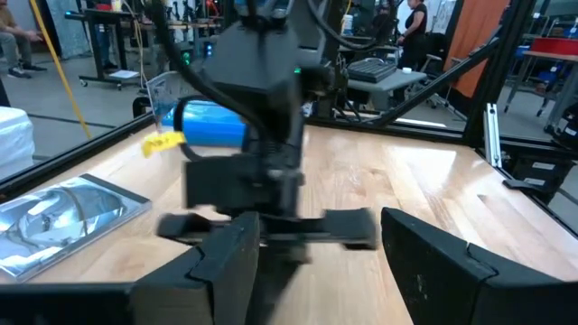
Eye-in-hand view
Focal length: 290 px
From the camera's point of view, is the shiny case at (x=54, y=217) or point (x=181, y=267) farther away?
The shiny case at (x=54, y=217)
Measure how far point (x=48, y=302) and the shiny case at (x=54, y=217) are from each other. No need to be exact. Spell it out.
Thirty-seven centimetres
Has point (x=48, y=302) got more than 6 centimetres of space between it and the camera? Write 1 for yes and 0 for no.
0
